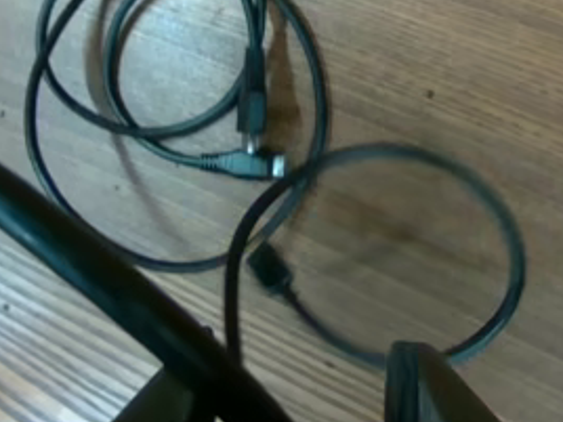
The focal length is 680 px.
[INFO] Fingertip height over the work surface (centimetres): 23
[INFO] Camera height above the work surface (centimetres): 33
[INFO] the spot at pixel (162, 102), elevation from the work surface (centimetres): 0
